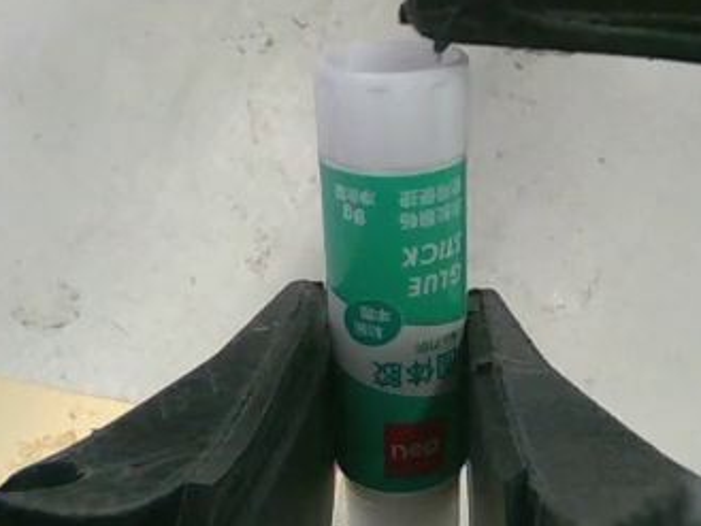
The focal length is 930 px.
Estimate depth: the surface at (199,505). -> 6.9 centimeters or so.
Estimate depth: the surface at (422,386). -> 12.3 centimeters or so.
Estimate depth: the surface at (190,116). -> 41.7 centimeters or so.
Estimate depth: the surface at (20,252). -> 38.1 centimeters or so.
